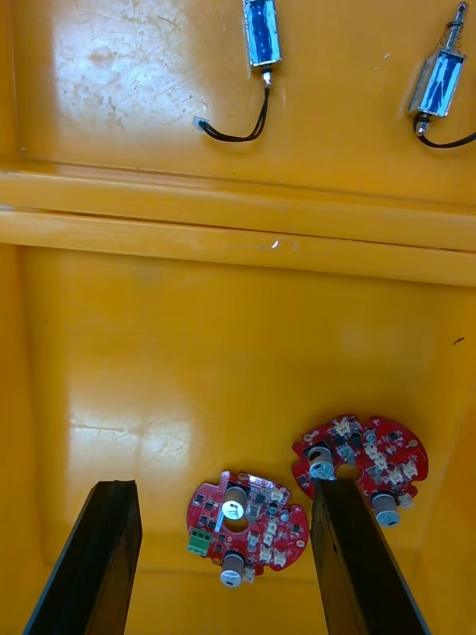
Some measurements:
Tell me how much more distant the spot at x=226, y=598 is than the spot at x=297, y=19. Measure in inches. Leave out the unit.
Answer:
4.5
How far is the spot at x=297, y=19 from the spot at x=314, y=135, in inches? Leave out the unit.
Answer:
2.2
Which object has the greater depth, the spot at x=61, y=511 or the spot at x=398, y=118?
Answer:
spot at x=61, y=511
